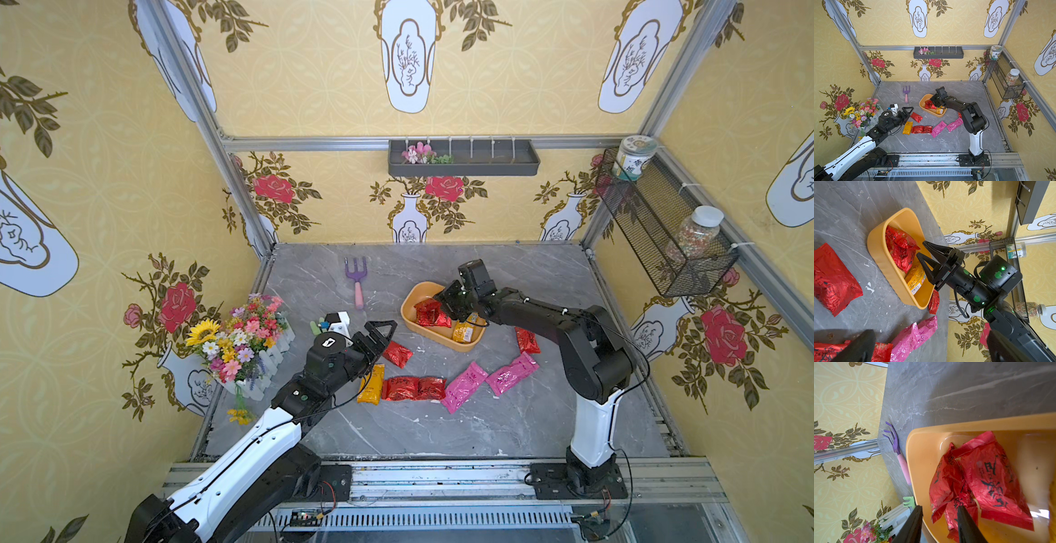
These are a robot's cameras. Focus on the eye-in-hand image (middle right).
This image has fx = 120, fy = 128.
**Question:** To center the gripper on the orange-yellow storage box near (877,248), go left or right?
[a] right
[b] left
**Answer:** b

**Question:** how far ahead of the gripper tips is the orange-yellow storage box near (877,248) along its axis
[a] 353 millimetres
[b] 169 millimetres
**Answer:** b

